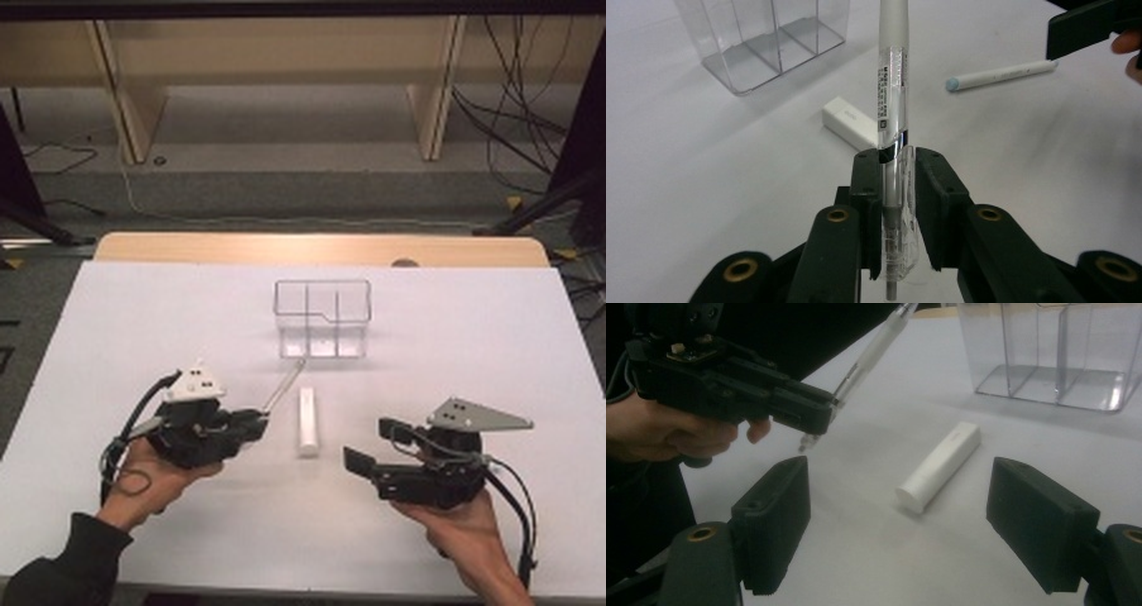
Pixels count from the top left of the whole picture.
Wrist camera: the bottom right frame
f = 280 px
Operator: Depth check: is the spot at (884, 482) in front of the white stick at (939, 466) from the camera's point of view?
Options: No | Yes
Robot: No
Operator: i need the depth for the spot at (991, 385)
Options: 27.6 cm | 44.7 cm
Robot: 27.6 cm
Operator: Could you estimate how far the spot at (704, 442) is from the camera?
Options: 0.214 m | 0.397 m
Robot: 0.214 m
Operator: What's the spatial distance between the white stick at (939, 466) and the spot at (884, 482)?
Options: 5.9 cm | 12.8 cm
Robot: 5.9 cm
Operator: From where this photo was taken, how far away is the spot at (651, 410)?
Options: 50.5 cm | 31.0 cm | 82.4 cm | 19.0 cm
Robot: 19.0 cm
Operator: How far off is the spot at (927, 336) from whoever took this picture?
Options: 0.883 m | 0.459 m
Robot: 0.459 m
